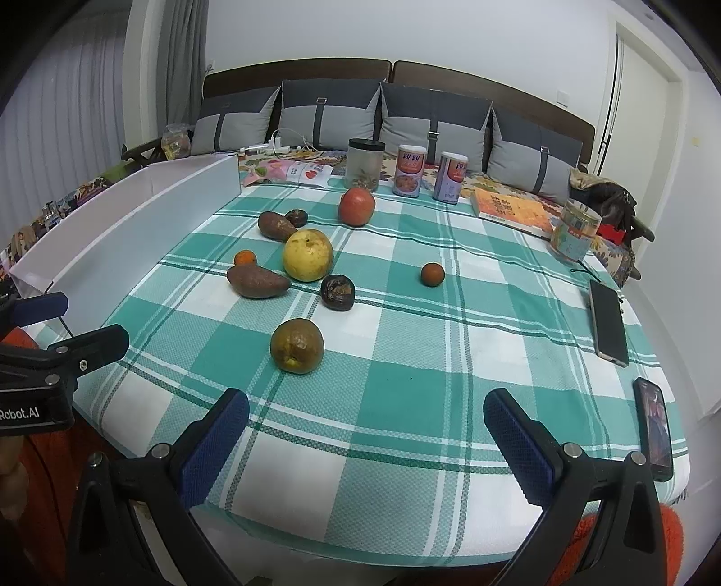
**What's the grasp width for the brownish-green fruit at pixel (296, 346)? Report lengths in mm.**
48 mm

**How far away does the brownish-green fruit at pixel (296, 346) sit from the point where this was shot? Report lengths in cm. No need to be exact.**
22 cm

